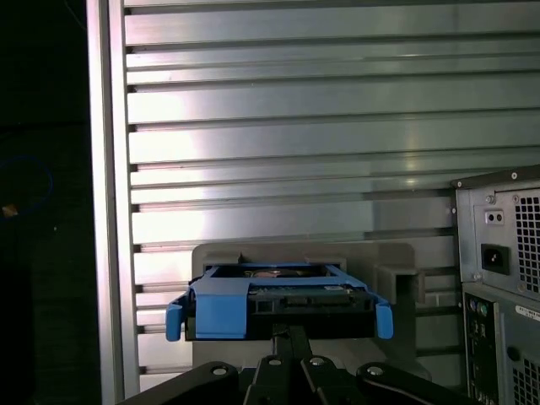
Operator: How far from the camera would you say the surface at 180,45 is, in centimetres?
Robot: 33.4 centimetres
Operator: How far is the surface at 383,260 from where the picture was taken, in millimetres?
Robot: 328 millimetres
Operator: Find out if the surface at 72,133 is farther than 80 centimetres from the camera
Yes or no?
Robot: yes
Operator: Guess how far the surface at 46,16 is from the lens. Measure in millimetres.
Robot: 1151 millimetres
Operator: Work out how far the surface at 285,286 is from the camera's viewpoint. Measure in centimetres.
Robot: 20.3 centimetres
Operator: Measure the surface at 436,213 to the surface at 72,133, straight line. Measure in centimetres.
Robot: 118.9 centimetres
